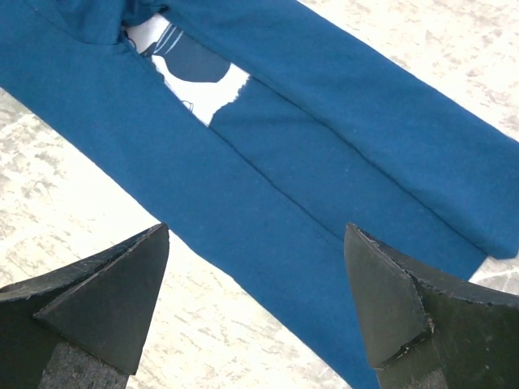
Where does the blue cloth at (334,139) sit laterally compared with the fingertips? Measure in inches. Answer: 2.6 in to the right
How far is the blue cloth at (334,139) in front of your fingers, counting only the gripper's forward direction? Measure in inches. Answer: ~5.4 in
